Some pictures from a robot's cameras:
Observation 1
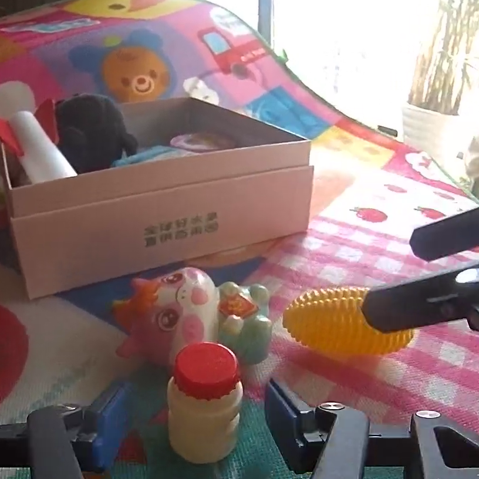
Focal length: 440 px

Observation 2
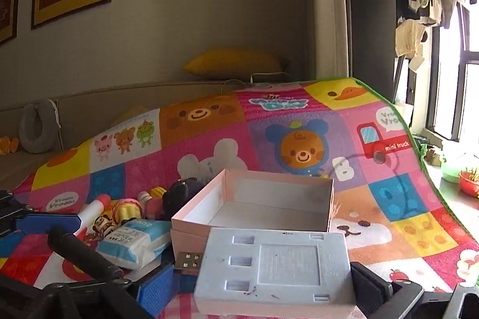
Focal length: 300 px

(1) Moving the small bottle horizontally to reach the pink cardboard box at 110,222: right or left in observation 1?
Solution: left
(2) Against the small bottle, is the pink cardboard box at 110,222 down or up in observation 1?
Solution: up
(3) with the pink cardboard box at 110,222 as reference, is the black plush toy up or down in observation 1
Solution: up
